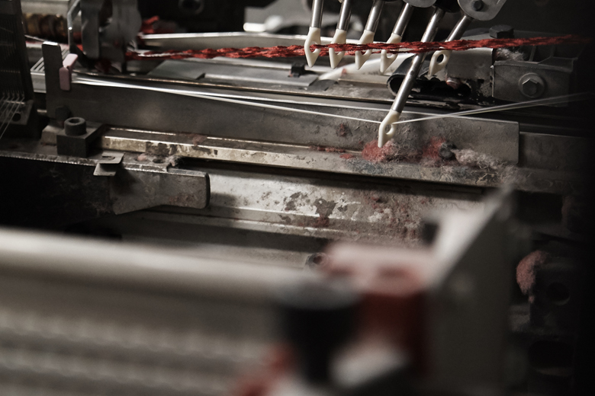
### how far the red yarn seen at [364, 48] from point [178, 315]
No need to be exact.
about 365 mm

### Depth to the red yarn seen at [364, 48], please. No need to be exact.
about 914 mm

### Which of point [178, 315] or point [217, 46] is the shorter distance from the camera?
point [178, 315]

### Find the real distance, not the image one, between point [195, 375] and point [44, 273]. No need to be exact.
about 66 mm

